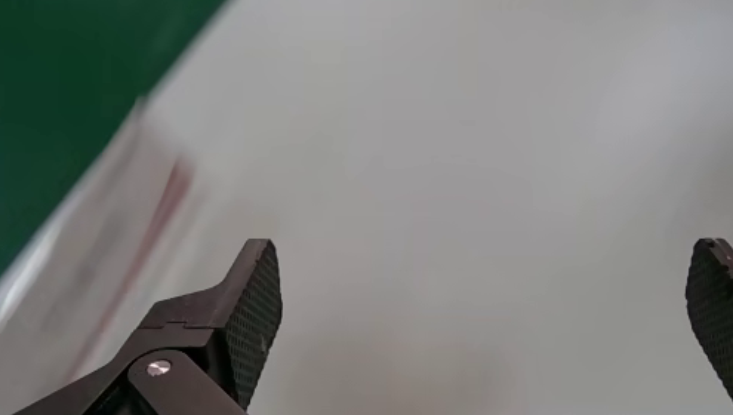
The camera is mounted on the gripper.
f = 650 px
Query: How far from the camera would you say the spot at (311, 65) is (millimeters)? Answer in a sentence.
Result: The estimated depth of the spot at (311, 65) from the camera is 463 mm.
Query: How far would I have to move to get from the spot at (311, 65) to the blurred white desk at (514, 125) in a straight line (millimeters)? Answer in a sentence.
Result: The 3D distance between the spot at (311, 65) and the blurred white desk at (514, 125) comes to 148 mm.
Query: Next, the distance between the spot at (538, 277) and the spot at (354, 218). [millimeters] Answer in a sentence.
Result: The straight-line distance between the spot at (538, 277) and the spot at (354, 218) is 126 mm.
